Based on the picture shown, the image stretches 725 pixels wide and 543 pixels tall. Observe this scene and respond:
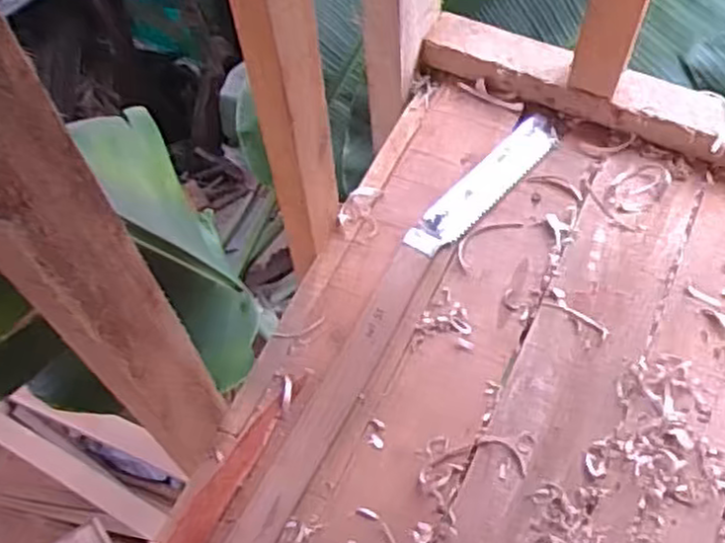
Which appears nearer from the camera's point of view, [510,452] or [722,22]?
[510,452]

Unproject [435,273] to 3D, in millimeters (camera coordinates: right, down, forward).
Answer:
(63, 2, 652)

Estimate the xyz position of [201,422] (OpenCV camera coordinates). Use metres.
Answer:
(-0.120, 0.112, 0.561)

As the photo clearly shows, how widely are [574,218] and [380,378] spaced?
0.228 metres

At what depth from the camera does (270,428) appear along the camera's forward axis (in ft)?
1.940

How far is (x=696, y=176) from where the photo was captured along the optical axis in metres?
0.685

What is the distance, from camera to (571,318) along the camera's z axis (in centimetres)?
62.6

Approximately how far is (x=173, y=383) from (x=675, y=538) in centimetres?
36.8

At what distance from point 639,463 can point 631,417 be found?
0.036 m

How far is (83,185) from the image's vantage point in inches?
13.54

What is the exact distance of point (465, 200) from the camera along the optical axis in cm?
68.3

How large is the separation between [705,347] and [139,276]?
44.7cm

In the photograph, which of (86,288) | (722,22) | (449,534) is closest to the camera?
(86,288)

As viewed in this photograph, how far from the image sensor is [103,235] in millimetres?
371

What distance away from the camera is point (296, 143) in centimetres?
54.1

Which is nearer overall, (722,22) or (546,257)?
(546,257)

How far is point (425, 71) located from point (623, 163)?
0.212 m

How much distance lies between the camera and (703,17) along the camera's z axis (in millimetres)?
1264

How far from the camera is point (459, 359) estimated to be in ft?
2.031

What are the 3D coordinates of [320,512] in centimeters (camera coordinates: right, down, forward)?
(-3.2, 18.1, 56.6)

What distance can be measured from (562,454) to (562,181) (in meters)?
0.256

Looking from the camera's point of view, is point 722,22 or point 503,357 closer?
point 503,357

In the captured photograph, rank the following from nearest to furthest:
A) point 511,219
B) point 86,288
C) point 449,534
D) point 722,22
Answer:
point 86,288
point 449,534
point 511,219
point 722,22
